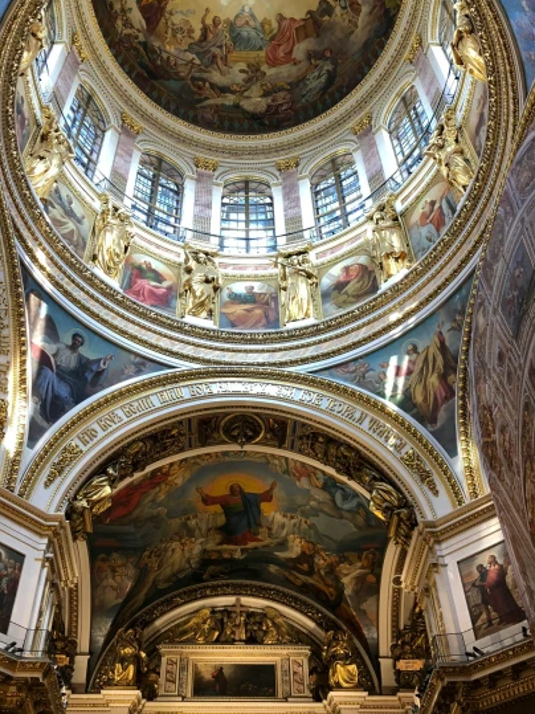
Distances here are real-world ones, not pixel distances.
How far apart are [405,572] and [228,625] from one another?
553 centimetres

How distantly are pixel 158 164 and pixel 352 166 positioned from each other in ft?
18.9

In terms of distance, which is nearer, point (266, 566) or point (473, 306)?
point (473, 306)

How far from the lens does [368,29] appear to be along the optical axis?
24151 millimetres

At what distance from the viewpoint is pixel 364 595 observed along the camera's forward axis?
19.9 meters

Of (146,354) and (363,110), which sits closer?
(146,354)

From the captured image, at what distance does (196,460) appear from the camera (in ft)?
61.2

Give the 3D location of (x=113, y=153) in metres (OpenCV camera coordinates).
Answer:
(-4.30, -5.68, 22.31)

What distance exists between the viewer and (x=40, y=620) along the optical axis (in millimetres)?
13980

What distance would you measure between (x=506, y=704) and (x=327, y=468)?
6976mm

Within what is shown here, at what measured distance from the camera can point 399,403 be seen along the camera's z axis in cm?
1737

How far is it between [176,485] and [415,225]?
8.39 m

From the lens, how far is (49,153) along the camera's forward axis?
1784cm

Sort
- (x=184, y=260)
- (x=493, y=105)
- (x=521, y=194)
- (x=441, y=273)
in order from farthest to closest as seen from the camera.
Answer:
(x=184, y=260) > (x=441, y=273) > (x=493, y=105) > (x=521, y=194)

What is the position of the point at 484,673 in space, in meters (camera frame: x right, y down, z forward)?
(3.33, 4.87, 12.22)

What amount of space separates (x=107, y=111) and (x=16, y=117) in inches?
277

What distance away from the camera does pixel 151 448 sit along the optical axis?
57.7 ft

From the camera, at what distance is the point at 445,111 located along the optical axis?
60.2 feet

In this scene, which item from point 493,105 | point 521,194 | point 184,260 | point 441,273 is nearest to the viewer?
point 521,194

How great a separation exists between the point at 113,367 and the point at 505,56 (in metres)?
9.90

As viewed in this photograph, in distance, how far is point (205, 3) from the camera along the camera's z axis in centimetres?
2526

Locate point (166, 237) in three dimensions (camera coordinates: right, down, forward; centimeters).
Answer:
(-269, -316, 2122)

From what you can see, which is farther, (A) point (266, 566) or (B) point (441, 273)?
(A) point (266, 566)
